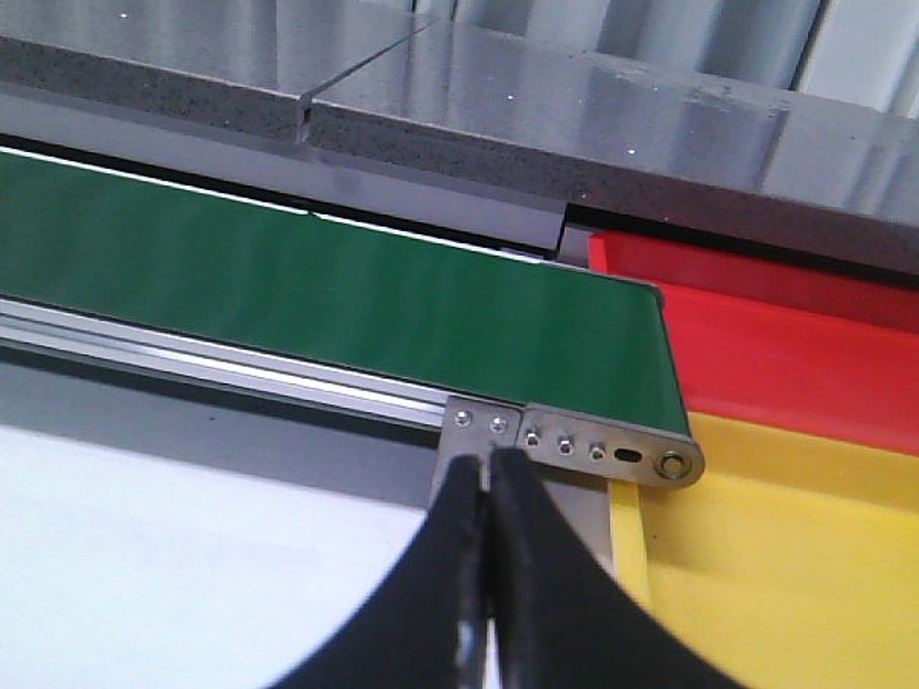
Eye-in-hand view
If the camera were level and pointing due north, would the green conveyor belt at [137, 251] be toward the east or west?
(1) east (2) west
(2)
If arms enter from the left and right edges of the photo and the nearer arm always does the grasp, should the right arm take the green conveyor belt at [137, 251]?
(1) no (2) yes
(1)
